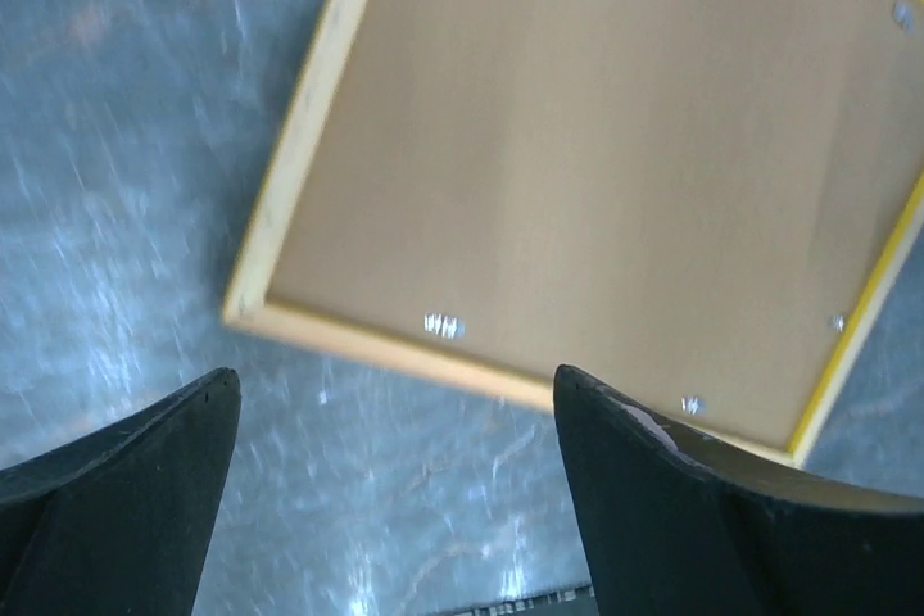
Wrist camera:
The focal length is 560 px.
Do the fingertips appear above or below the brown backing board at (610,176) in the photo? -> In the photo, the fingertips are below the brown backing board at (610,176).
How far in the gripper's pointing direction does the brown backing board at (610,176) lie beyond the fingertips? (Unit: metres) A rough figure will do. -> The brown backing board at (610,176): 0.18 metres.
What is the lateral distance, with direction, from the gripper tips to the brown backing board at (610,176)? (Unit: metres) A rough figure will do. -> Roughly 0.13 metres right.
